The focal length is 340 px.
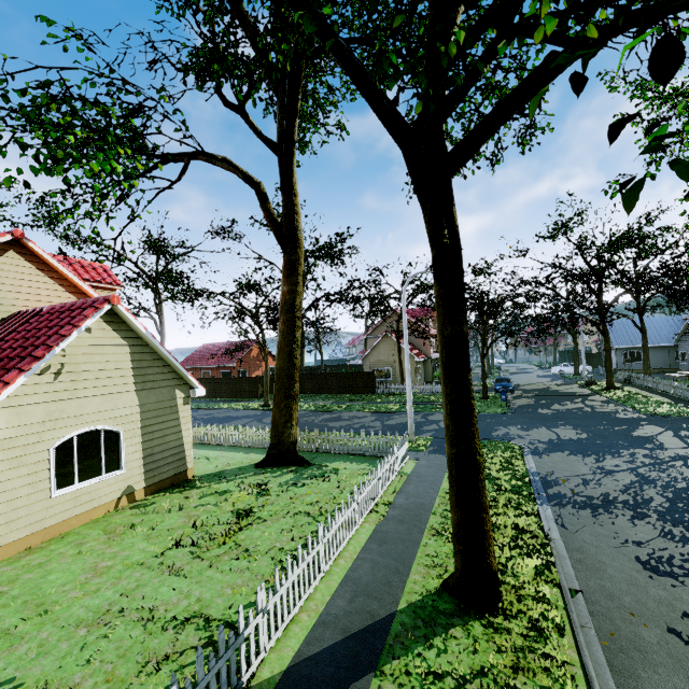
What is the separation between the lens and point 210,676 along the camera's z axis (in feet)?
14.0

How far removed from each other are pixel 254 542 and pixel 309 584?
2.13m

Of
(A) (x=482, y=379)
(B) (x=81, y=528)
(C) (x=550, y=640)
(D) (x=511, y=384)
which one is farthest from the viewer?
(D) (x=511, y=384)

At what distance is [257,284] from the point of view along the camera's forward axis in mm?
29016

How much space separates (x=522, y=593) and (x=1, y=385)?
40.0ft

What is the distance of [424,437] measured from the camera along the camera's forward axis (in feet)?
59.0

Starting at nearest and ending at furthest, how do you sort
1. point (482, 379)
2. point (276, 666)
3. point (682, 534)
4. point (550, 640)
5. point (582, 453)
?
1. point (276, 666)
2. point (550, 640)
3. point (682, 534)
4. point (582, 453)
5. point (482, 379)

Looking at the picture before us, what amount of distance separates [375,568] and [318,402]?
25.5 meters

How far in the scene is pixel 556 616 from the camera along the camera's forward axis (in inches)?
234

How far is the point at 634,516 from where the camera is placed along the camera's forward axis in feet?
29.7

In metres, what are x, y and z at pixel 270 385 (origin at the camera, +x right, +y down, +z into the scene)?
(-8.40, 4.72, 39.25)

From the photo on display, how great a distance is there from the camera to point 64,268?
45.6ft

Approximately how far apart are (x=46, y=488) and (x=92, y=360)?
139 inches

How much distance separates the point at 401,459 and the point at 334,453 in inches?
143

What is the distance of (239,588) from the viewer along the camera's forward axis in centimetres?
679

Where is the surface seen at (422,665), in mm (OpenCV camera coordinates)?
(1142, 4701, 5039)

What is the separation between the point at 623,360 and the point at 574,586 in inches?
1771

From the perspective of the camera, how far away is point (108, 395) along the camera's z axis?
419 inches

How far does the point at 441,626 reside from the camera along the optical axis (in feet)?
18.9

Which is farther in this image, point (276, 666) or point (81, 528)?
point (81, 528)

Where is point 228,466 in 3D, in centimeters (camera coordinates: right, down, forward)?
(-482, 509, 1435)

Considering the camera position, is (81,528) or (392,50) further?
(392,50)

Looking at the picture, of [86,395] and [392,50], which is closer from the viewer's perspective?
[86,395]
